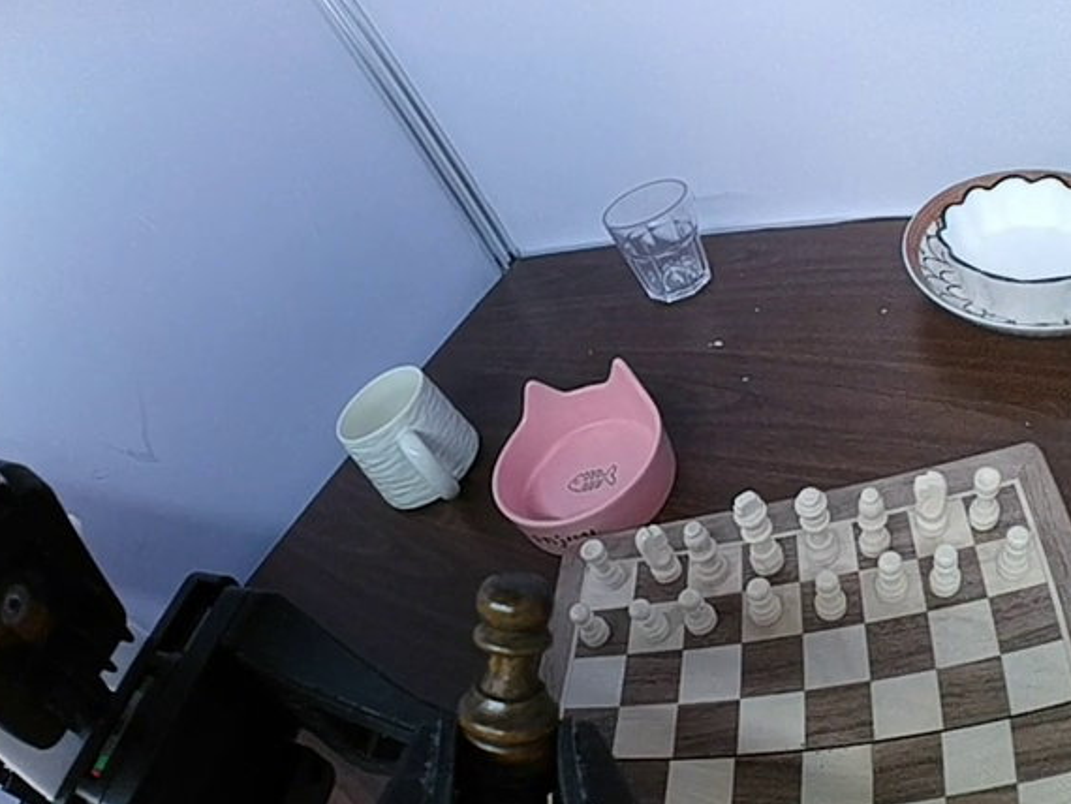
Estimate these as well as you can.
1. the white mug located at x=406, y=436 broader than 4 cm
Yes
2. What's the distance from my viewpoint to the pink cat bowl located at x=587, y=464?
45.9 cm
